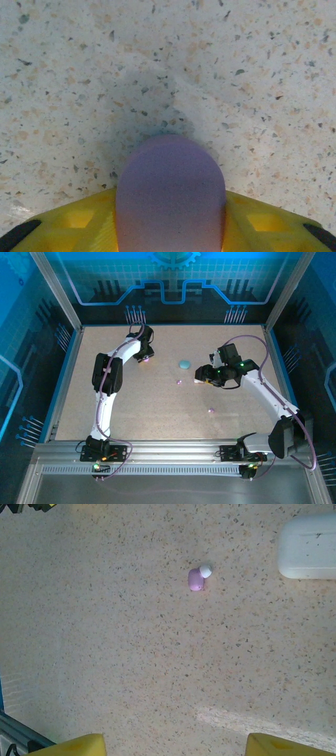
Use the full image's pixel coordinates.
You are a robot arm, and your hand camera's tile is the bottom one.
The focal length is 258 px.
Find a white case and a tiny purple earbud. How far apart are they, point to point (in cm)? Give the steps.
White case: at (325, 547), depth ≈ 17.6 cm
Tiny purple earbud: at (195, 578), depth ≈ 25.0 cm
Difference in the image plane ≈ 8.3 cm
Depth difference = 25.0 - 17.6 = 7.4 cm
Straight-line distance = sqrt(difference in the image plane^2 + depth difference^2) = sqrt(8.3^2 + 7.4^2) = 11.1 cm
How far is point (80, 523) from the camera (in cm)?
36.1
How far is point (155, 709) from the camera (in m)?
0.325
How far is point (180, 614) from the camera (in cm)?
28.1
